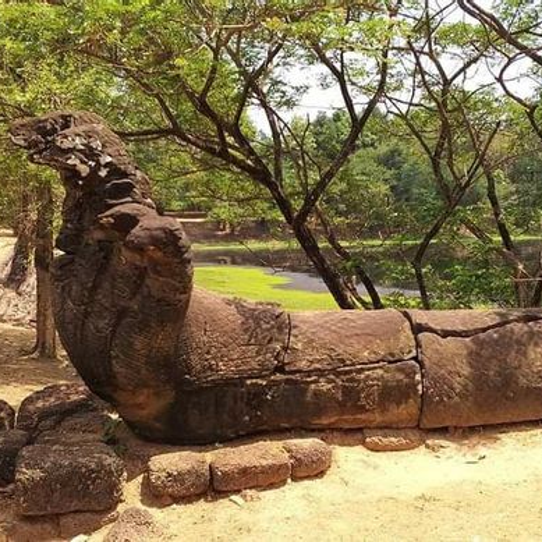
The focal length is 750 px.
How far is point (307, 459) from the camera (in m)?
4.906
